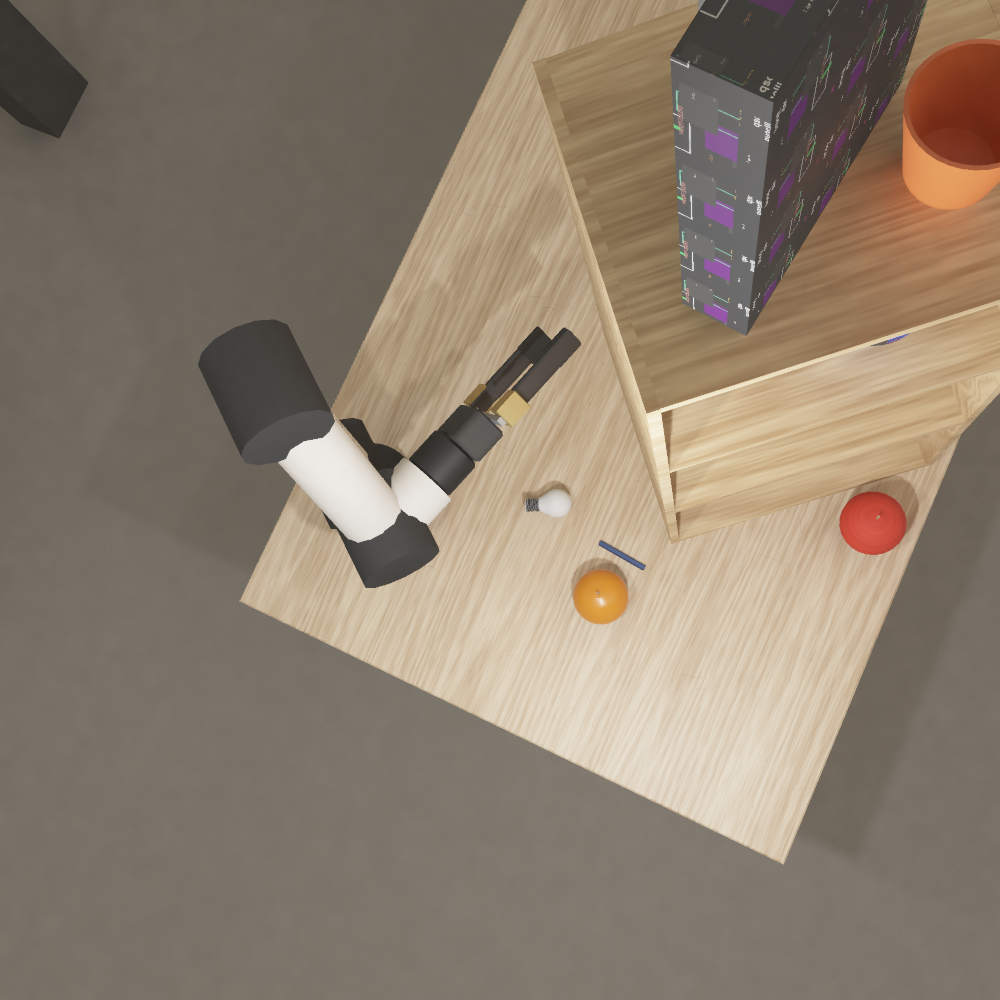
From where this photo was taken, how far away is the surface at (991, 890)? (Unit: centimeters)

187 cm

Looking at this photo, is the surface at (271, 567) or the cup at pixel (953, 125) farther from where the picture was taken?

The surface at (271, 567)

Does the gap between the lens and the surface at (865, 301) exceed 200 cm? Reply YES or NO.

NO

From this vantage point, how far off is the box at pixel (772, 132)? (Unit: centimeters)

46 cm

